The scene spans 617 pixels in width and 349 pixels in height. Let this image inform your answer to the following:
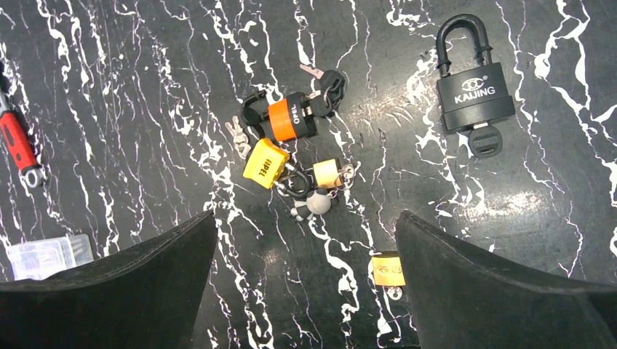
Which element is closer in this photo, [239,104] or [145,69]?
[239,104]

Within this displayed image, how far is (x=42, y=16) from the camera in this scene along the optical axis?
0.48 meters

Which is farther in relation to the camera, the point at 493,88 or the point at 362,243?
the point at 362,243

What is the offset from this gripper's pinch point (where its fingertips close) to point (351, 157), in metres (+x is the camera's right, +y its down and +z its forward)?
(0.047, -0.041, 0.192)

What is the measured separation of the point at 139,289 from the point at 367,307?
0.32 m

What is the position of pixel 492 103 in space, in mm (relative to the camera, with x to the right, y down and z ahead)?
(156, -63, 265)

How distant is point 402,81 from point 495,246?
184mm

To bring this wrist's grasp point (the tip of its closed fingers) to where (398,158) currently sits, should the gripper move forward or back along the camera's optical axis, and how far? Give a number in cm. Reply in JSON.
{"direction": "forward", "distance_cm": 17.5}

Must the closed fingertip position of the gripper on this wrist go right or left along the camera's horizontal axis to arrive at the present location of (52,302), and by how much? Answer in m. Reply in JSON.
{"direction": "left", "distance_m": 0.043}

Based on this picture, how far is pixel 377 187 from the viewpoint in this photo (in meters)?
0.34

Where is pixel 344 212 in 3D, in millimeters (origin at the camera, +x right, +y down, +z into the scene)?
(39, 39, 350)

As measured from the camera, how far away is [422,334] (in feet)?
0.37

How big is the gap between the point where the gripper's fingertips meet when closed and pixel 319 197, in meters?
0.19

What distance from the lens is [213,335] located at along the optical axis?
436 millimetres

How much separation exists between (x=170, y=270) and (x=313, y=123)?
26.4cm

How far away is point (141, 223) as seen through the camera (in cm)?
45.8

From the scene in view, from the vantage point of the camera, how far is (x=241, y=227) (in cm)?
39.9

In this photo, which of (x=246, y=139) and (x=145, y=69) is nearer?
(x=246, y=139)

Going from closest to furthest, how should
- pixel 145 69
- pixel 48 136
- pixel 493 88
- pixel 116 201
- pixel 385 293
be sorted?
1. pixel 493 88
2. pixel 385 293
3. pixel 145 69
4. pixel 116 201
5. pixel 48 136

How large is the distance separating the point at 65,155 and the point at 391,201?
0.51 meters

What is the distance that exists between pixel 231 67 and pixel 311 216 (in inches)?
7.93

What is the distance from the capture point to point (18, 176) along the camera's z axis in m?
0.55

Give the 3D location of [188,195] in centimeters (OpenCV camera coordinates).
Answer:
(-16.1, 2.4, 42.2)

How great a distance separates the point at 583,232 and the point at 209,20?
448mm

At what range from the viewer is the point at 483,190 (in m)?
0.30

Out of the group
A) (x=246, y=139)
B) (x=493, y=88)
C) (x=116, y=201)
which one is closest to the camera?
(x=493, y=88)

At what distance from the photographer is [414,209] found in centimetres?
32.4
